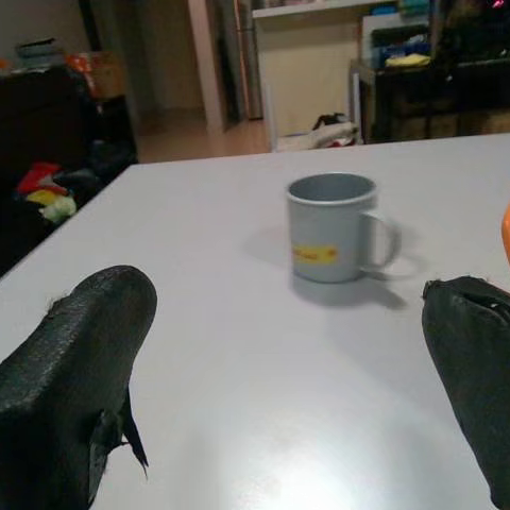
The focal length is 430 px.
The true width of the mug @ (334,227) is 81 mm.
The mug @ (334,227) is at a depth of 348 mm.
